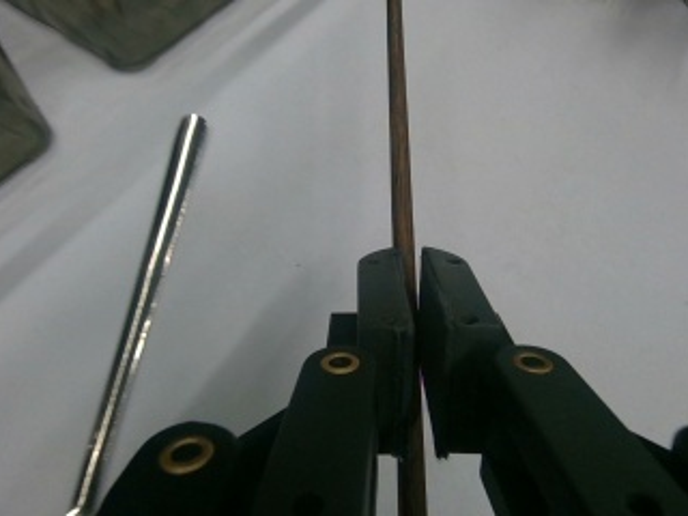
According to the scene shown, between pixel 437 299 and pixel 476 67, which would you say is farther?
pixel 476 67

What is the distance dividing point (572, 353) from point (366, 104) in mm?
129

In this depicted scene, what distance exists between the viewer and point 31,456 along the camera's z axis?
128mm

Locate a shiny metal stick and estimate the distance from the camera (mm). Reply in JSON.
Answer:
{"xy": [162, 259], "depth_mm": 157}

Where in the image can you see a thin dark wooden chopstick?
(398, 140)

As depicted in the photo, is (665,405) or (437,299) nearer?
(437,299)

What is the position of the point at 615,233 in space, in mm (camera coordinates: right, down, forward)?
(112, -10, 187)

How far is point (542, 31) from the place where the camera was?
24.0 centimetres

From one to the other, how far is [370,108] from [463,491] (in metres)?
0.149

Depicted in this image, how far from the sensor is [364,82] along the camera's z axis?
0.206 metres

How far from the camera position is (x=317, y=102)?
197mm

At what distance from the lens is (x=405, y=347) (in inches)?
3.03

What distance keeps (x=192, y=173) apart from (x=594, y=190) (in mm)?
165

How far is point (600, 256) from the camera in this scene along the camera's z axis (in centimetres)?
18.0

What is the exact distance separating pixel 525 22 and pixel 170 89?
0.182m

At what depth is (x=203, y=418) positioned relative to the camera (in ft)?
0.449

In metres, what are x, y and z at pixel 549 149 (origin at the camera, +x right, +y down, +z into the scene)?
(0.091, -0.048, 0.202)

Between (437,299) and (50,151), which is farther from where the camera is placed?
(50,151)

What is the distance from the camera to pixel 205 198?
170 millimetres
